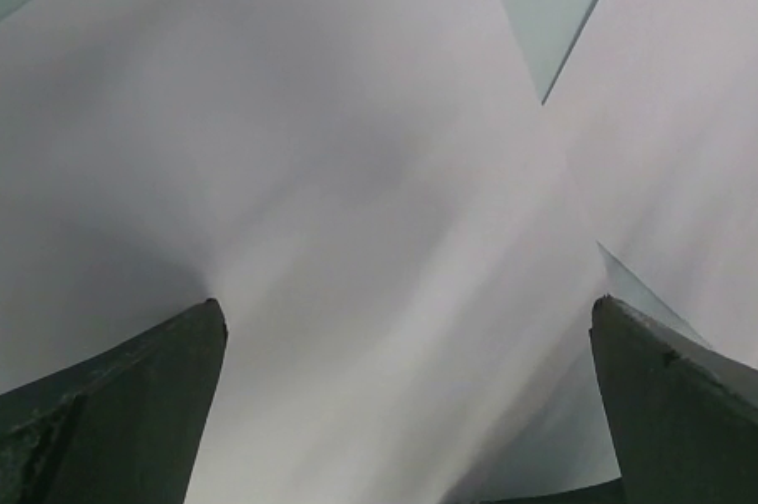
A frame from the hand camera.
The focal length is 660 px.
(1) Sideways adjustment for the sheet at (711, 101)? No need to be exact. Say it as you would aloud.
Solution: Five inches to the right.
